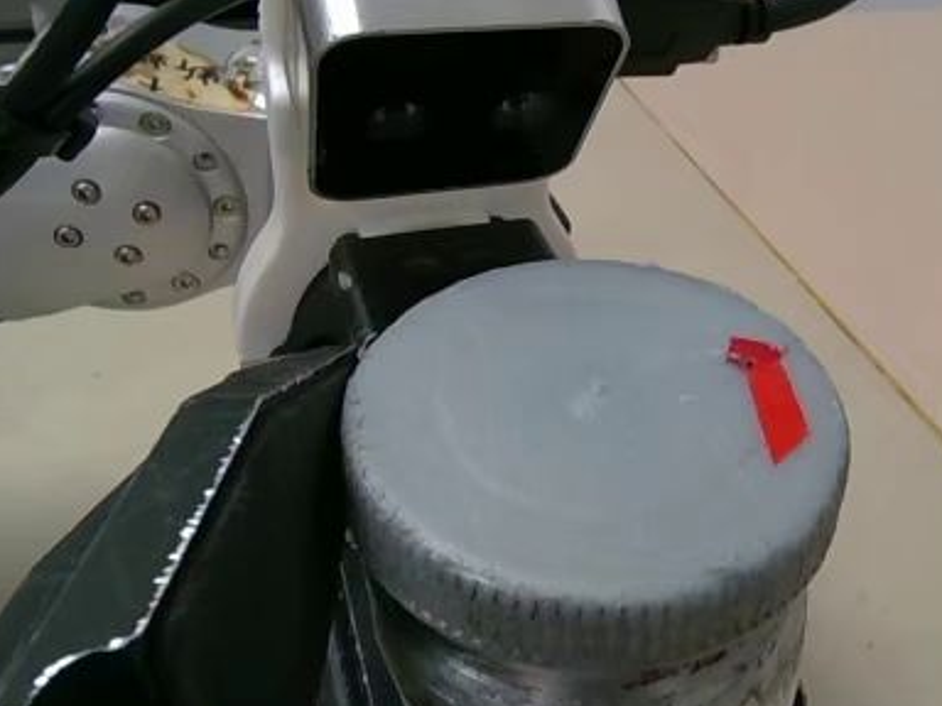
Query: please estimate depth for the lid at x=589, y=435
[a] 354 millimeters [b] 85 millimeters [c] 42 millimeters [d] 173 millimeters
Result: [b] 85 millimeters
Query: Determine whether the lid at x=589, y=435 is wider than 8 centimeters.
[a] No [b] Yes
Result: [a] No
